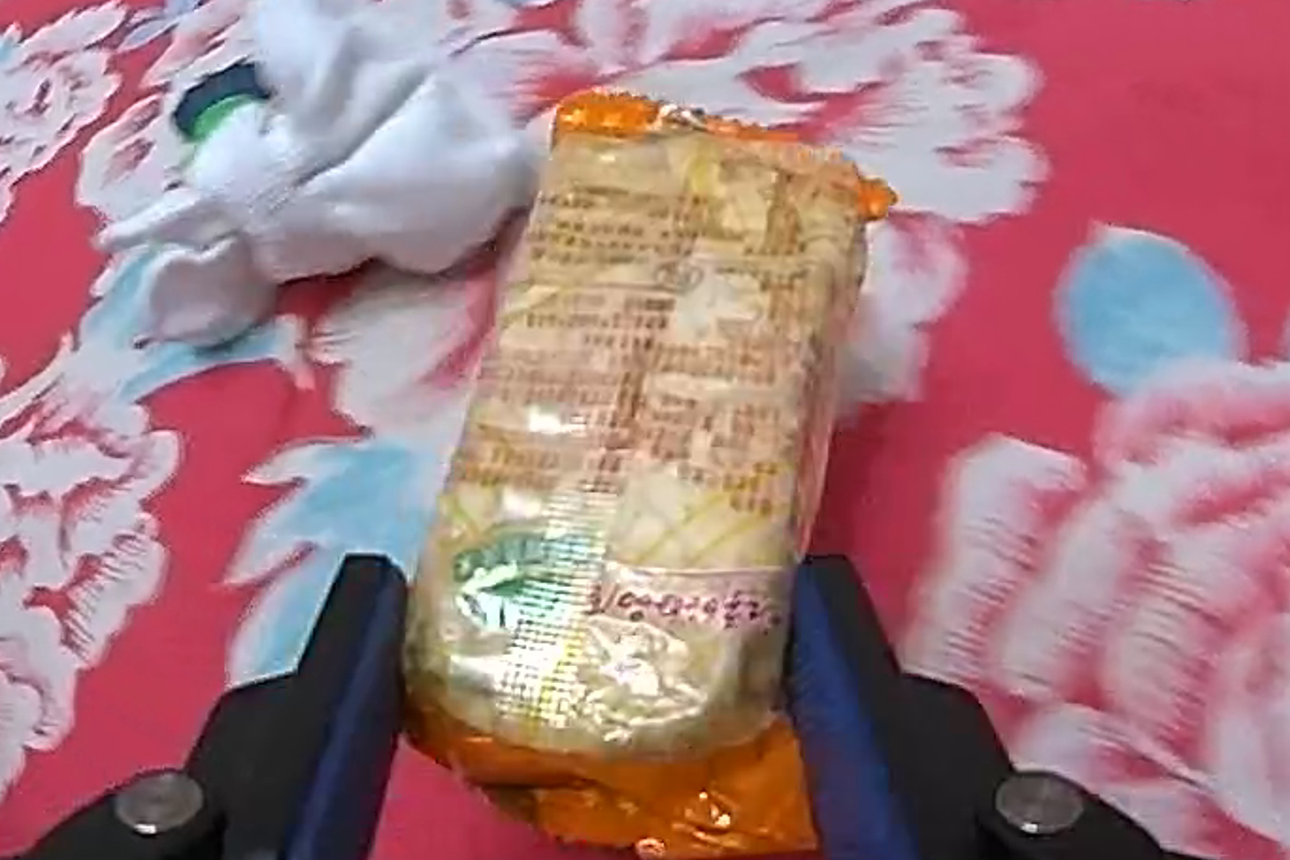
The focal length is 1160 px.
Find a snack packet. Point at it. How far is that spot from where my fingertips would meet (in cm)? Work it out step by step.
Where the fingertips would meet: at (599, 615), depth ≈ 12.9 cm
Snack packet: at (623, 519), depth ≈ 11.8 cm
Ahead = object depth − fingertip depth = 11.8 − 12.9 = -1.1 cm
Right of the fingertips ≈ 0.2 cm
Down from the fingertips ≈ -1.3 cm
Straight-line distance = √(ahead² + right² + down²) = √((-1.1)² + 0.2² + (-1.3)²) = 1.7 cm
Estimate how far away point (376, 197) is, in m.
0.217
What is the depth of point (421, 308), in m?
0.237
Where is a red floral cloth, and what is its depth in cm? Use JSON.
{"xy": [1272, 444], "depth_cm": 16.7}
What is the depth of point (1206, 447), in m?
0.170
